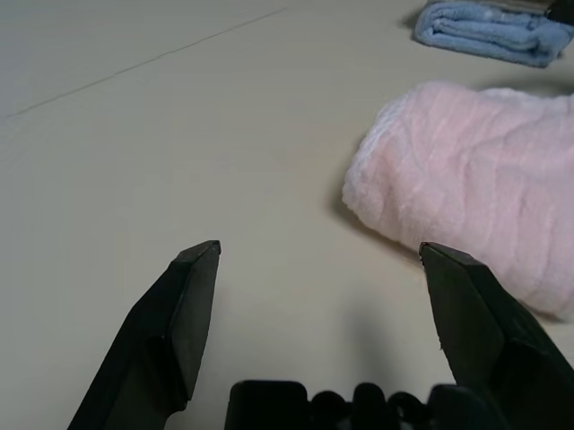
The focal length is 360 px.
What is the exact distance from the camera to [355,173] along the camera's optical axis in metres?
0.182

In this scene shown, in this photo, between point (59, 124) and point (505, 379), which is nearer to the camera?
point (505, 379)

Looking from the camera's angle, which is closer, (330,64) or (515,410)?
(515,410)

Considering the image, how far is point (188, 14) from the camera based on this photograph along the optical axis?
0.451 m

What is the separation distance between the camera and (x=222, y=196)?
217mm

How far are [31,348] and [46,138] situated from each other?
17.1cm

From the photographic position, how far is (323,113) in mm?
288

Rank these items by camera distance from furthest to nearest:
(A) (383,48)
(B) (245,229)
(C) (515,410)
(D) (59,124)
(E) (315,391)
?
1. (A) (383,48)
2. (D) (59,124)
3. (B) (245,229)
4. (E) (315,391)
5. (C) (515,410)

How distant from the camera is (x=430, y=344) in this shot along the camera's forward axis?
0.496 feet

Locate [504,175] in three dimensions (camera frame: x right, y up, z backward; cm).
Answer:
(11.0, 2.3, -17.8)

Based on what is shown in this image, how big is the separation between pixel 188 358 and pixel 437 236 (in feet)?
0.423

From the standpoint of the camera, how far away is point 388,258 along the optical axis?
0.598ft

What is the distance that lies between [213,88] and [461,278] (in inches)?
11.14

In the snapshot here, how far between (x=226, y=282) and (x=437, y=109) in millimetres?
162

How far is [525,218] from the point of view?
0.541 ft

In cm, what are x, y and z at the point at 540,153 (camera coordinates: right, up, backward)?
(13.4, 3.5, -18.7)

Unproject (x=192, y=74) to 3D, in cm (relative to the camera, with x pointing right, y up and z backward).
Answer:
(-9.1, 13.7, -33.3)

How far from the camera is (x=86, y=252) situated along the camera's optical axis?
0.185 m

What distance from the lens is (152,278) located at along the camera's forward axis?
0.175 m

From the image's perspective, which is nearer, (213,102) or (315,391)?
(315,391)

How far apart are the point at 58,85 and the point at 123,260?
0.752 feet

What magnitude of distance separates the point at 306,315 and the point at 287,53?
12.06 inches

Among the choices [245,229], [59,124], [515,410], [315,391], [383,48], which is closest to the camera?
[515,410]
